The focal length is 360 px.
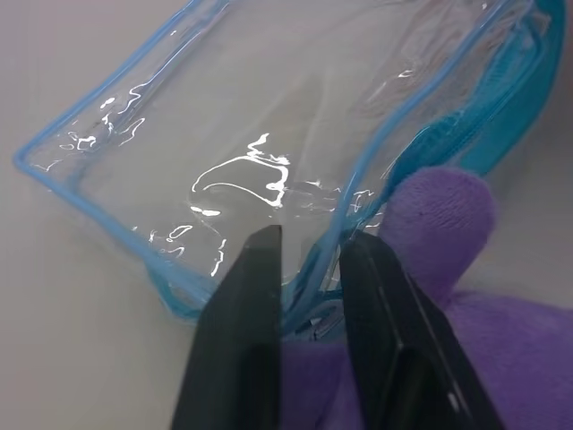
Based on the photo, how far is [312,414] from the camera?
74mm

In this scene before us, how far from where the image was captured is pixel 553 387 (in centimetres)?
8.0

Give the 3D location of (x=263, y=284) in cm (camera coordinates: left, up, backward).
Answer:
(0.5, -1.3, -6.8)

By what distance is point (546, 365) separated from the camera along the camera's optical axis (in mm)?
81

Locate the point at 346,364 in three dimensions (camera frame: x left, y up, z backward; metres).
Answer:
(-0.014, -0.034, -0.081)

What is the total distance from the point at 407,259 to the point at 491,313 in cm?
2.7

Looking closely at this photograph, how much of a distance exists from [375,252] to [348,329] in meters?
0.019

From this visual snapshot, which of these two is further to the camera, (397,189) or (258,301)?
(397,189)

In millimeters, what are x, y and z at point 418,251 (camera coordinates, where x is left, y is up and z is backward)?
(-33, -9, -87)

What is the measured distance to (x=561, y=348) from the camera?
8.2 centimetres

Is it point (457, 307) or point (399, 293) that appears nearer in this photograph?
point (399, 293)

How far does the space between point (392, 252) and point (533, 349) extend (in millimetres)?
40

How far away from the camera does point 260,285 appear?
0.221 feet

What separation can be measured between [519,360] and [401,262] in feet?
0.116

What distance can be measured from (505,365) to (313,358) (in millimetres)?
45

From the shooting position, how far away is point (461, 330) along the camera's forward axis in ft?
0.285

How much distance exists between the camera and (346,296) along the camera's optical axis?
87 millimetres

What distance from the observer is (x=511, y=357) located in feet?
0.270

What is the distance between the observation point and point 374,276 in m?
0.075
